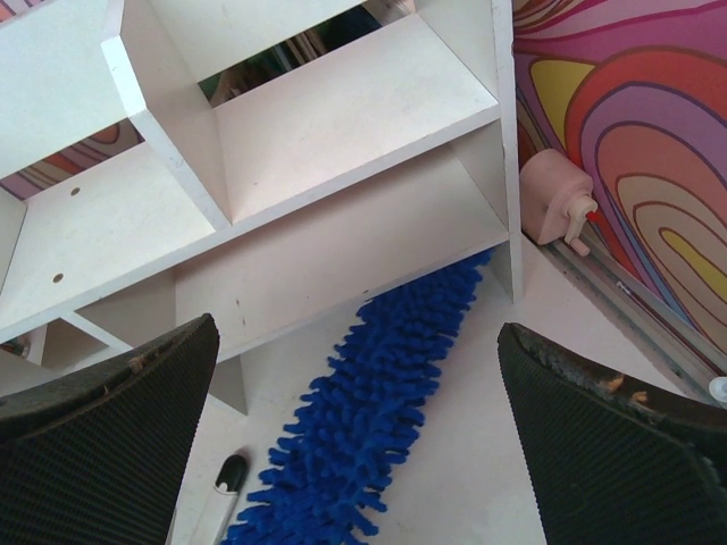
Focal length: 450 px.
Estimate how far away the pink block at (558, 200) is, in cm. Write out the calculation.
Real span ≈ 9.3 cm
Edges: (558, 151), (558, 239)
Span in pixels = 239 - 151 = 88 px
Distance = focal length × real span / span in pixels = 450 × 9.3 / 88 = 47.6 cm
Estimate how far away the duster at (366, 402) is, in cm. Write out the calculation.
Real span ≈ 8.8 cm
Edges: (318, 377), (417, 430)
Span in pixels = √((417 - 318)² + (430 - 377)²) = 112 px
Distance = focal length × real span / span in pixels = 450 × 8.8 / 112 = 35.4 cm
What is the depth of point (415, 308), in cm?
38.8
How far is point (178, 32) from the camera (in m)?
0.31
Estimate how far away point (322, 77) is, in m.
0.35
